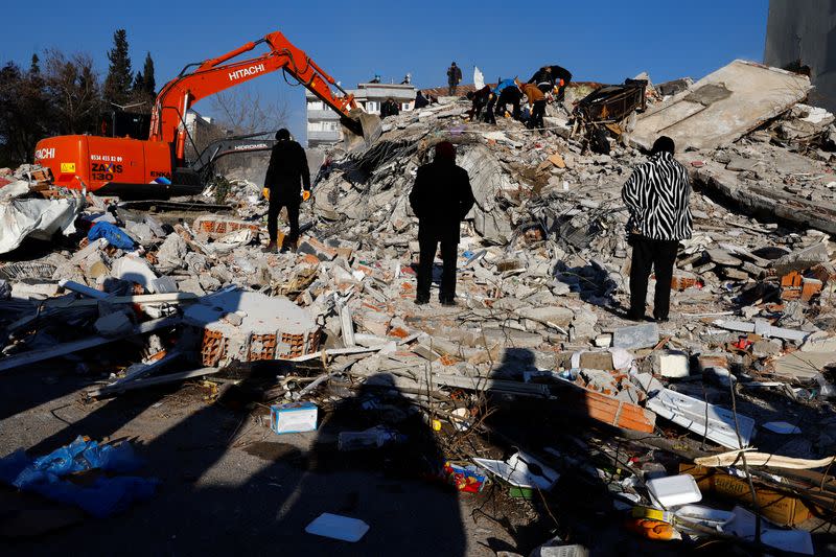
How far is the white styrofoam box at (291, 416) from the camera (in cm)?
383.0
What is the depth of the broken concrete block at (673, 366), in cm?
495.3
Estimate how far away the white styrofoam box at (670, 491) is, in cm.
308.8
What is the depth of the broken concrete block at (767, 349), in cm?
530.9
